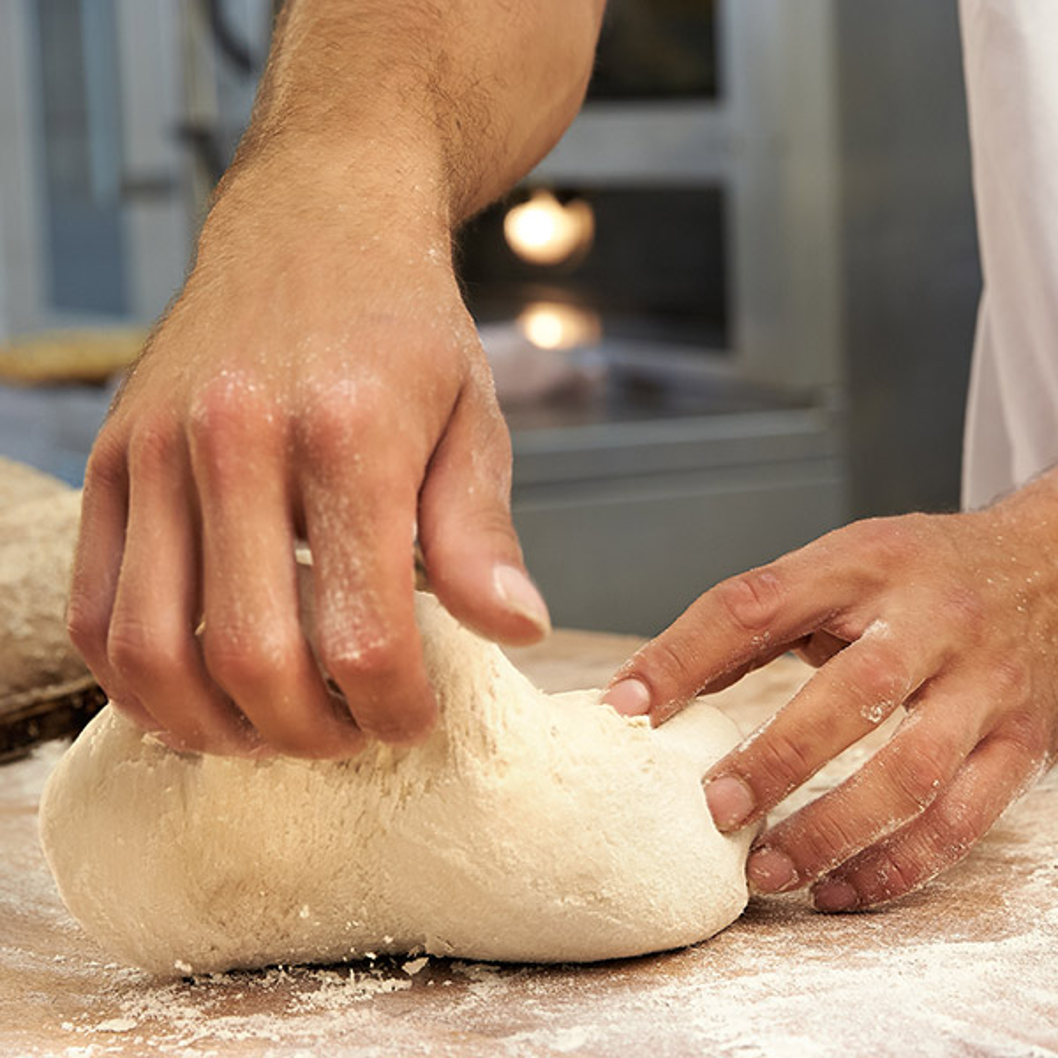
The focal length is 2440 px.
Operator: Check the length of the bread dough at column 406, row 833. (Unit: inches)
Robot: around 7.5 in
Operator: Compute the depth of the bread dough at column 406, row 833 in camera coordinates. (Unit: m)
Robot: around 0.657 m
